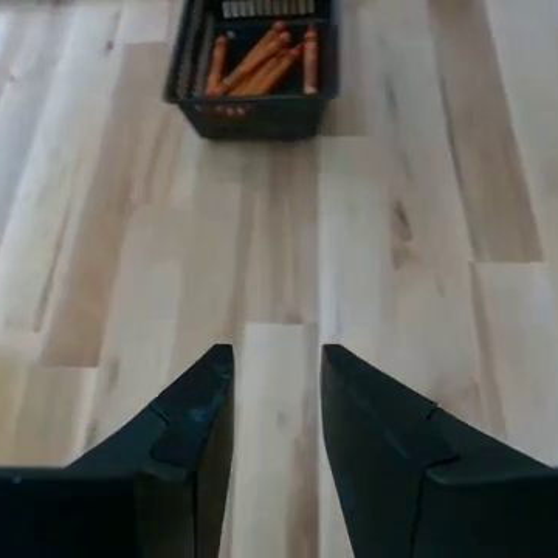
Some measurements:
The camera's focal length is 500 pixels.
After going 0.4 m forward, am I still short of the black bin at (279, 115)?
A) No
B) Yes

A

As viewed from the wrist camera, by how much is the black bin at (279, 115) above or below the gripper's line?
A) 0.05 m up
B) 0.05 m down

A

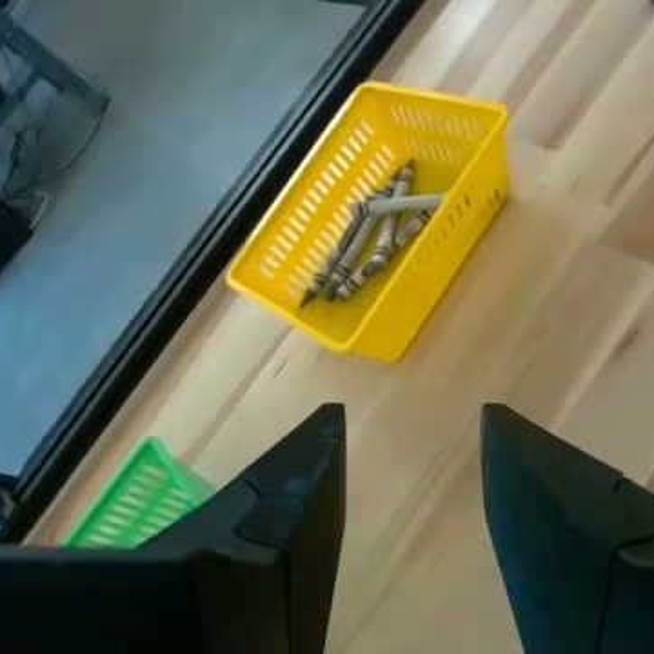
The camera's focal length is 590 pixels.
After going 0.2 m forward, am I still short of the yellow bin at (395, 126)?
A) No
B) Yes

B

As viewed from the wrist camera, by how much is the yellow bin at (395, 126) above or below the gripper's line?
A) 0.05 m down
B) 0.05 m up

B

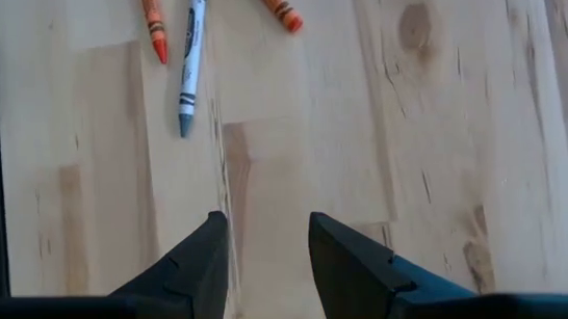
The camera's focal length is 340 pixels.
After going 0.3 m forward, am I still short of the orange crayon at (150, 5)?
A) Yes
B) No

B

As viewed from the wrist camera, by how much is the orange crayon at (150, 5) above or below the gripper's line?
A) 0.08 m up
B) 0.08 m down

A

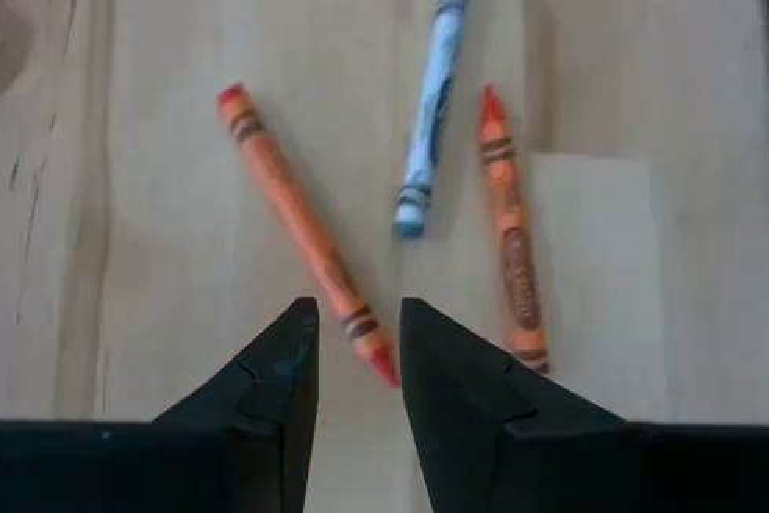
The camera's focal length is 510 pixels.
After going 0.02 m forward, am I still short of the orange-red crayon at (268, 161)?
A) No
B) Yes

B

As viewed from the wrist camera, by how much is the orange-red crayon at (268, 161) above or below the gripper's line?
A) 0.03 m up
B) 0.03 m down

A

